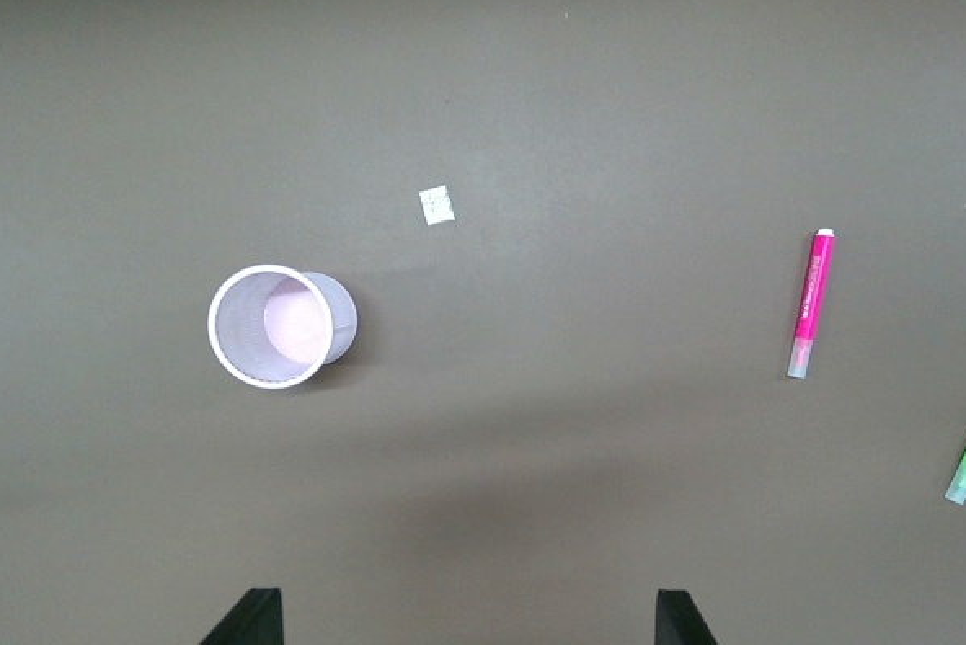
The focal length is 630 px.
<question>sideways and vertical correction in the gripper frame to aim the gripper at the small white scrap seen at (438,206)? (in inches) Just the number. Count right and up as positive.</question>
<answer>[-2.1, 6.4]</answer>
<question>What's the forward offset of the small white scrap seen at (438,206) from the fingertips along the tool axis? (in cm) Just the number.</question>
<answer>39.0</answer>
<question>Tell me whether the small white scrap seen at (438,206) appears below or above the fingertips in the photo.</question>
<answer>above</answer>
